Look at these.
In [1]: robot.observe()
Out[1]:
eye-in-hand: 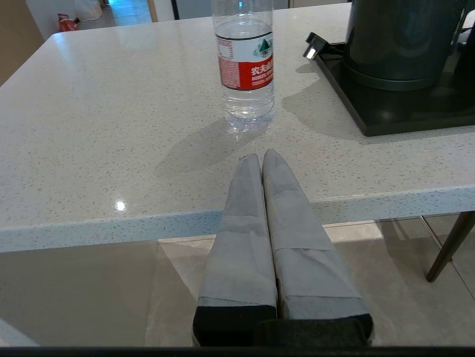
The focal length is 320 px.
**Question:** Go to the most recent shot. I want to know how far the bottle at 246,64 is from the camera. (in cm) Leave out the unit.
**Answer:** 32.7

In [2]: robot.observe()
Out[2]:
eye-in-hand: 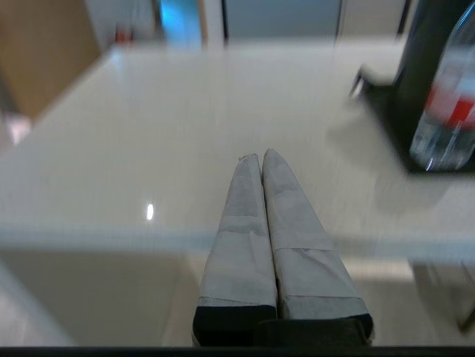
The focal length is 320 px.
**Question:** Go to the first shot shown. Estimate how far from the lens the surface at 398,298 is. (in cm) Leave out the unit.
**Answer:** 111.1

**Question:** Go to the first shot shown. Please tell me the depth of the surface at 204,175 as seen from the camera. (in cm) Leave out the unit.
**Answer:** 34.7

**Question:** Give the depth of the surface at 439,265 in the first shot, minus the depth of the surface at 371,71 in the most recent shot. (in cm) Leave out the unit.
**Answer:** 48.9

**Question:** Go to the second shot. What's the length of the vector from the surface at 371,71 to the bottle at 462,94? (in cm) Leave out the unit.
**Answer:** 30.7

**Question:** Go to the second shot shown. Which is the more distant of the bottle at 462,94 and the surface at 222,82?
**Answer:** surface at 222,82

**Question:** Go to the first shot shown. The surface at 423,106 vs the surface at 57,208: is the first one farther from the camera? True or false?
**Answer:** true

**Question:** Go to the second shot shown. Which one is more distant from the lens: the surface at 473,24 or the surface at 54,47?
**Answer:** surface at 54,47

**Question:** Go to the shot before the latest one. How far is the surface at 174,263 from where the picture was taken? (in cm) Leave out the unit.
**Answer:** 129.8

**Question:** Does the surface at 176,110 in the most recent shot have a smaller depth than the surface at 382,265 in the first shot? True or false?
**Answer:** true

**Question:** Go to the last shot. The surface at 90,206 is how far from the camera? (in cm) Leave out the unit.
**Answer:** 36.4

